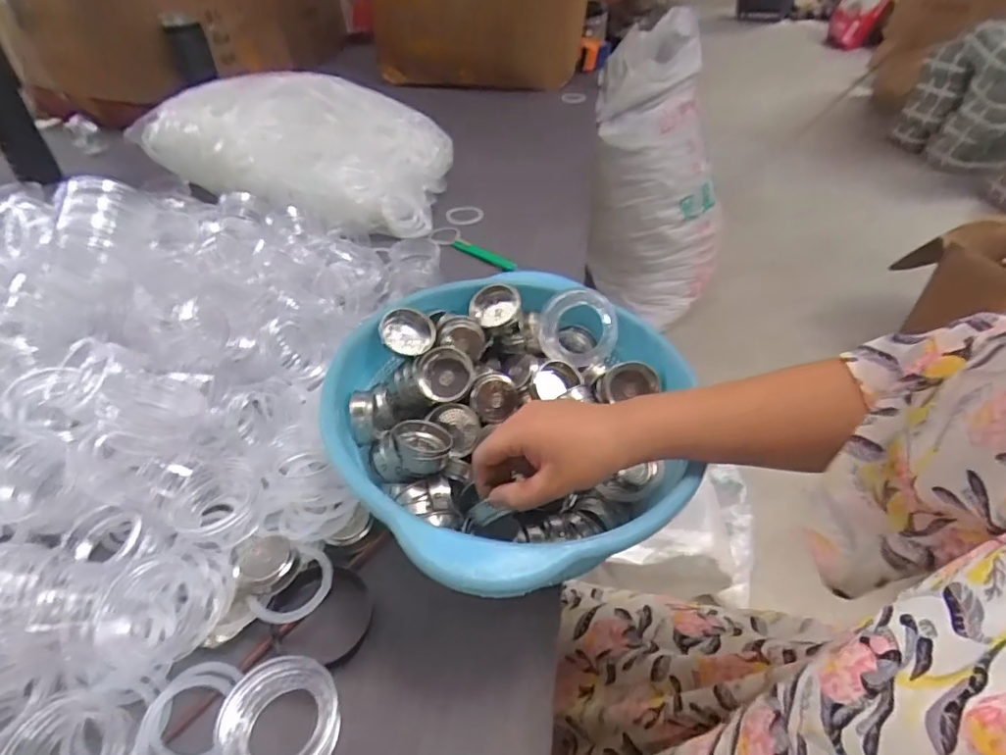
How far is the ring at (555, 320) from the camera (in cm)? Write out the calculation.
Edges: (579, 288), (579, 370)
Physical size: about 7.3 cm
Apparent size = 370 - 288 = 82 px
Focal length: about 550 px
Depth = focal length * physical size / apparent size = 550 * 7.3 / 82 = 49.0 cm
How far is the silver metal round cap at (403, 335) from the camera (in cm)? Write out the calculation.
Edges: (378, 332), (436, 332)
Physical size: about 4.9 cm
Apparent size = 436 - 378 = 58 px
Depth = focal length * physical size / apparent size = 550 * 4.9 / 58 = 46.5 cm
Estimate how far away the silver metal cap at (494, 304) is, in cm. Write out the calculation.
Edges: (469, 306), (521, 306)
Physical size: about 4.8 cm
Apparent size = 521 - 469 = 52 px
Depth = focal length * physical size / apparent size = 550 * 4.8 / 52 = 50.8 cm
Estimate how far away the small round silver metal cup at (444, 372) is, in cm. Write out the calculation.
Edges: (412, 375), (476, 375)
Physical size: about 5.3 cm
Apparent size = 476 - 412 = 64 px
Depth = focal length * physical size / apparent size = 550 * 5.3 / 64 = 45.5 cm
